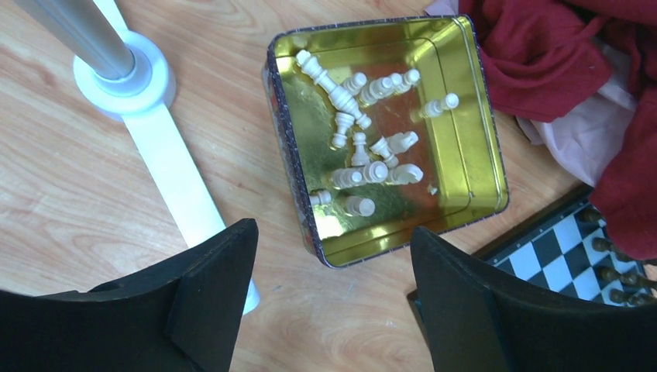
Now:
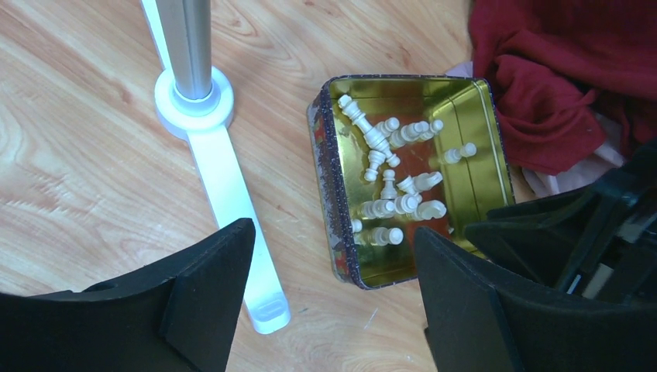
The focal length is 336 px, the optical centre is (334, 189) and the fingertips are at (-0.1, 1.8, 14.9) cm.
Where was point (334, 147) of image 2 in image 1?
[286, 117]
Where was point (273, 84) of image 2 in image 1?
[219, 45]
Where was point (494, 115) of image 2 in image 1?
[478, 58]
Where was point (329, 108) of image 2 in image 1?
[276, 73]
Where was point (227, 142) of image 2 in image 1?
[169, 121]
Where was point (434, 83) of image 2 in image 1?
[412, 24]
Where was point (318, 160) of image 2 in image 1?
[278, 130]
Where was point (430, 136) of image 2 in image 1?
[407, 88]
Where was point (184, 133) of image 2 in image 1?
[119, 116]
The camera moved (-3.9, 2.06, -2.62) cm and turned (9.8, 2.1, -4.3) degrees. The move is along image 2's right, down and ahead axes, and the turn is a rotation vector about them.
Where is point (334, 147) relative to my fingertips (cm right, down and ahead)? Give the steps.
In image 1: (286, 117)
Lens distortion: small
Corrected for the turn = (286, 117) rotated by (-9.8, -2.1, 4.3) degrees = (278, 171)
Parallax in x = 278 − 334 = -56 px
Pixels from centre = 278 − 334 = -56 px
Depth = (focal length × move right − pixels from centre × move ahead) ÷ parallax = (336 × (-3.9) − (-56) × (-2.62)) ÷ (-56) = (-1310.4 − 146.72) ÷ (-56) = -1457.12 ÷ (-56) = 26.0 cm
Right of the camera = (x − centre x) × depth ÷ focal length = (334 − 334) × 26.0 ÷ 336 = 0.0 cm
Down from the camera = (y − centre y) × depth ÷ focal length = (147 − 189) × 26.0 ÷ 336 = -3.2 cm
From the fingertips = (right, down, depth) − fingertips = (0.0, -3.2, 26.0) − (-0.1, 1.8, 14.9) = (0.1, -5.0, 11.1) cm
Is that point where the fingertips would close? no
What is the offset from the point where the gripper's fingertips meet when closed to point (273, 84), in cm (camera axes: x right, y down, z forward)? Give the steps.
In image 1: (219, 45)
Lens distortion: small
Corrected for the turn = (219, 45) rotated by (-9.8, -2.1, 4.3) degrees = (221, 100)
Parallax in x = 221 − 273 = -52 px
Pixels from centre = 221 − 334 = -113 px
Depth = (focal length × move right − pixels from centre × move ahead) ÷ parallax = (336 × (-3.9) − (-113) × (-2.62)) ÷ (-52) = (-1310.4 − 296.06) ÷ (-52) = -1606.46 ÷ (-52) = 30.9 cm
Right of the camera = (x − centre x) × depth ÷ focal length = (273 − 334) × 30.9 ÷ 336 = -5.6 cm
Down from the camera = (y − centre y) × depth ÷ focal length = (84 − 189) × 30.9 ÷ 336 = -9.7 cm
From the fingertips = (right, down, depth) − fingertips = (-5.6, -9.7, 30.9) − (-0.1, 1.8, 14.9) = (-5.5, -11.5, 16.0) cm
Is that point where the fingertips would close? no
